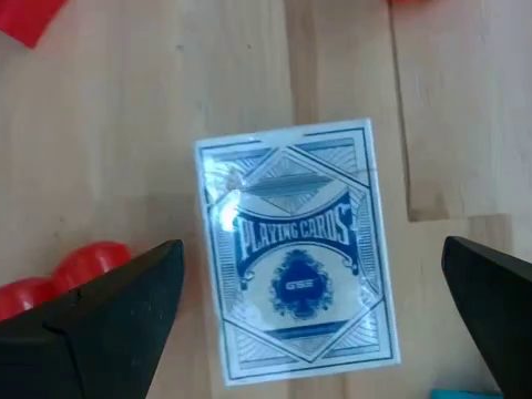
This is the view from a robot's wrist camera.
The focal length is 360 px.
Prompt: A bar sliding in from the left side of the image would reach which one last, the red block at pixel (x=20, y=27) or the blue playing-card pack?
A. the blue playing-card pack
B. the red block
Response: A. the blue playing-card pack

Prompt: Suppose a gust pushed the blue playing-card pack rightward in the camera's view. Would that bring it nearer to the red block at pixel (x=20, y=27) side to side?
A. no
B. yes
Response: A. no

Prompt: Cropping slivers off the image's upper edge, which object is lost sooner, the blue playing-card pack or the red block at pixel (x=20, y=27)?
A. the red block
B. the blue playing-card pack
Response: A. the red block

